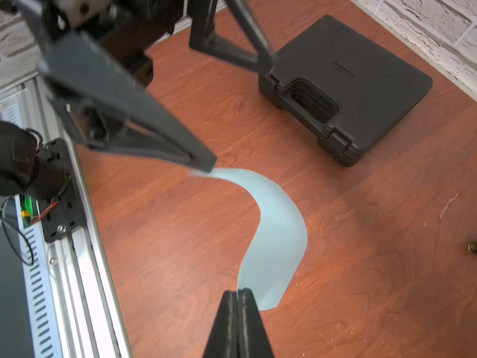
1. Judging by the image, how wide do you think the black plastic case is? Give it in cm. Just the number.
22.3
